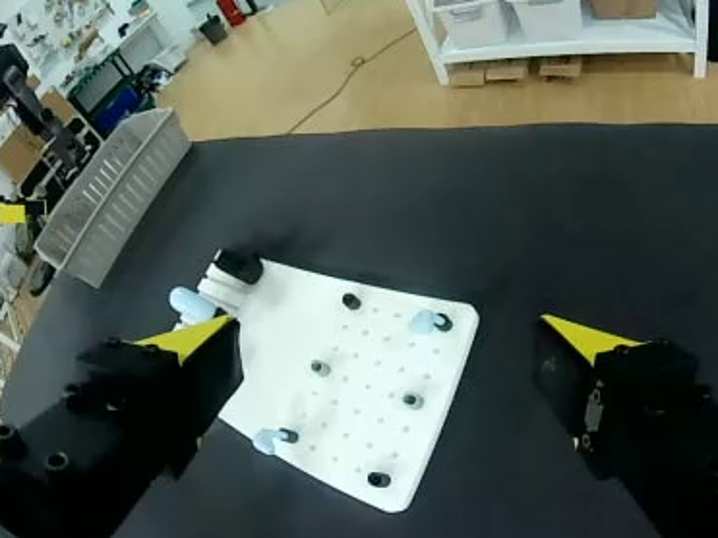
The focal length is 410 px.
camera to the board located at (370, 428) distance pls
A) 0.276 metres
B) 1.277 metres
C) 0.594 metres
D) 2.749 metres
Answer: A
How much is the distance from the board located at (370, 428) to the spot at (440, 484)?
A) 0.018 metres
B) 0.034 metres
C) 0.010 metres
D) 0.063 metres
Answer: D
What distance is the spot at (70, 262) from the camera at?
A) 0.513 metres
B) 1.248 metres
C) 0.800 metres
Answer: A
camera to the spot at (347, 401) longer than camera to the spot at (440, 484)?
A) No
B) Yes
Answer: B
is the spot at (548, 434) behind the spot at (277, 45) depth-wise
A) Yes
B) No
Answer: B
How far is the spot at (591, 113) from me, looking through this camera?
A) 3.614 metres
B) 2.107 metres
C) 6.197 metres
D) 1.229 metres
Answer: D
